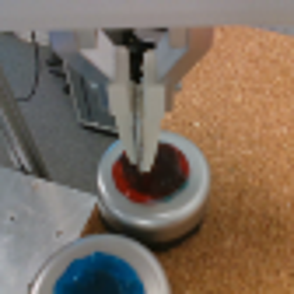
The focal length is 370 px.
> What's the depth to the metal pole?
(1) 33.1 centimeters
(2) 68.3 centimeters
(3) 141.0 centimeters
(2)
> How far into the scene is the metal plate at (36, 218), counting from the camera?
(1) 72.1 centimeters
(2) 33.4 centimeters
(1)
